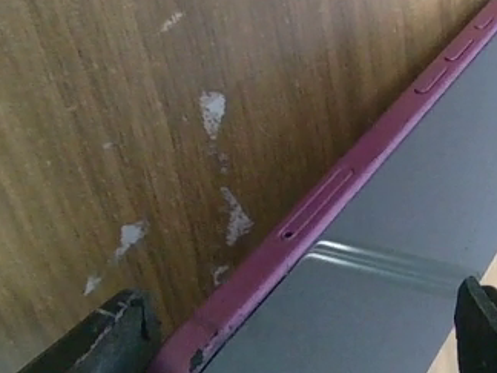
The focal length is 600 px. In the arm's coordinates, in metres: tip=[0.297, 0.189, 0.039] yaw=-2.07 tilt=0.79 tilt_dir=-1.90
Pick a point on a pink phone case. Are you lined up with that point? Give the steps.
Pink phone case: pixel (203, 335)
Going straight down, the gripper lands at: (293, 310)
Offset right in the picture ≈ -0.018 m
Offset up in the picture ≈ 0.006 m, ignoring height (the point only appears below the landing spot because of the viewpoint)
Picture right, in the arm's axes = (cos(yaw), sin(yaw)) = (cos(-2.07), sin(-2.07)) = (-0.479, -0.878)
Picture up, in the arm's axes = (-sin(yaw), cos(yaw)) = (0.878, -0.479)
Move = offset right × picture right + offset up × picture up = -0.018 × (-0.479, -0.878) + 0.006 × (0.878, -0.479) = (0.014, 0.013) m
Goal = tip + move = (0.297, 0.189) + (0.014, 0.013) = (0.311, 0.202) m
Length of the move = √(0.014² + 0.013²) = 0.019 m
Lined up (within 0.02 m)? 0.019 < 0.02, so yes
